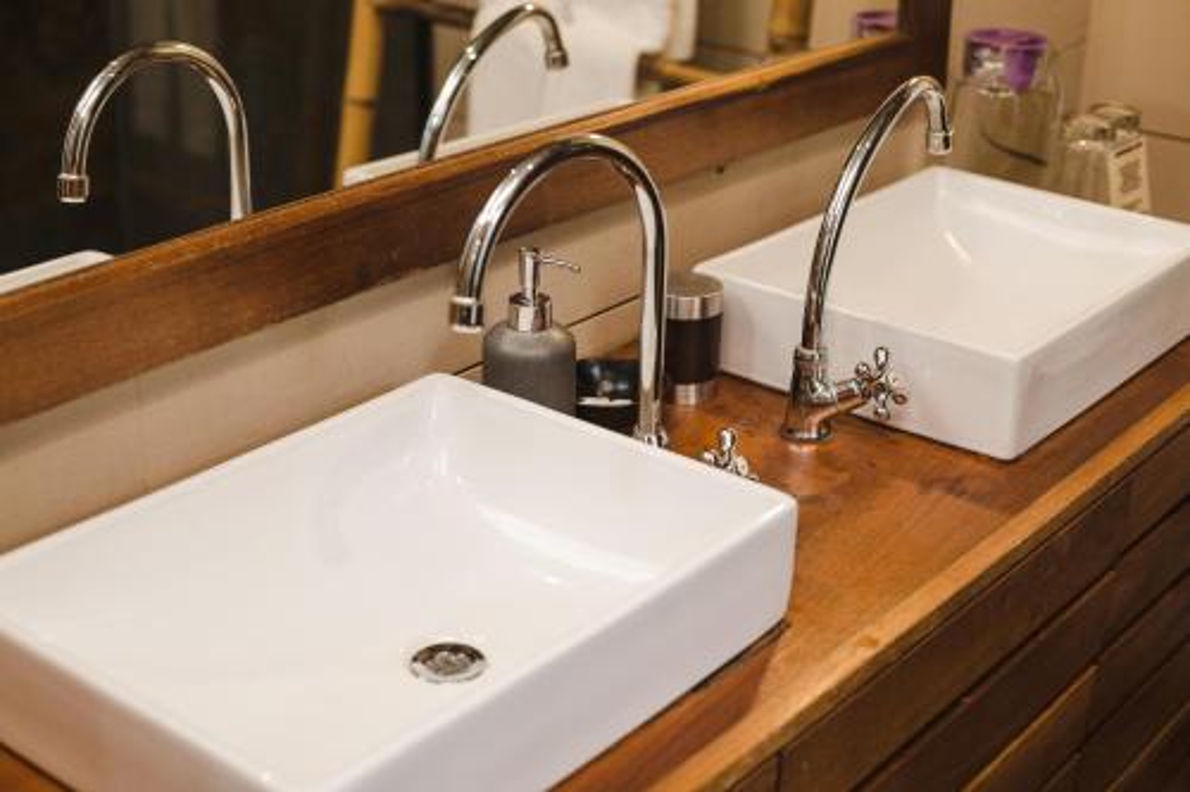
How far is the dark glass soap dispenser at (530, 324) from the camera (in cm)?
156.5
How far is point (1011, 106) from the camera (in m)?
2.303
